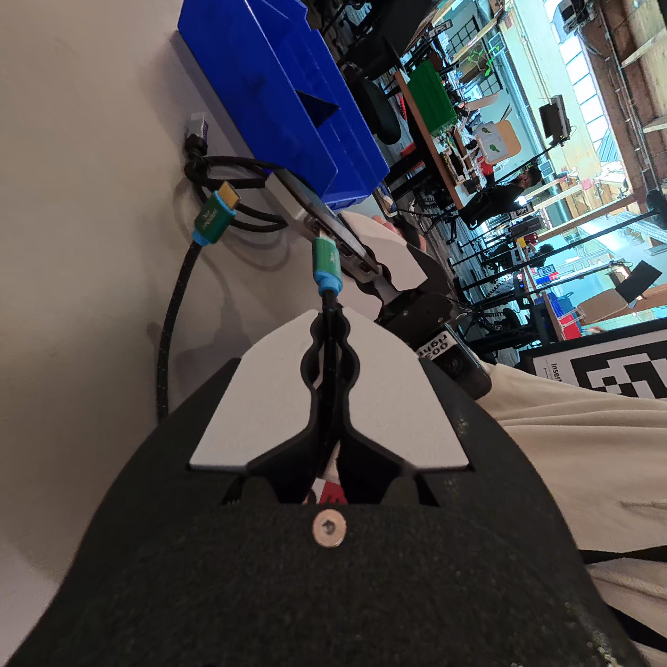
A string stretched from the blue collar located at (x=329, y=283) to the blue bin located at (x=281, y=93) would measure 0.33 metres.
A string stretched from the white table located at (x=90, y=252) to the grey switch located at (x=317, y=213) would measure 0.18 metres.
The distance between the lens and the white table located at (x=90, y=252) is 0.21 metres.
Between the blue bin located at (x=281, y=93) and the blue collar located at (x=329, y=283), the one lying at greater depth is the blue bin.
Out of the grey switch located at (x=317, y=213) and point (x=657, y=276), closest to the camera is the grey switch located at (x=317, y=213).
A string stretched from point (x=495, y=314) to point (x=14, y=573) would measure 4.10 metres.
In camera coordinates, point (x=495, y=314) has a depth of 3.57 metres.
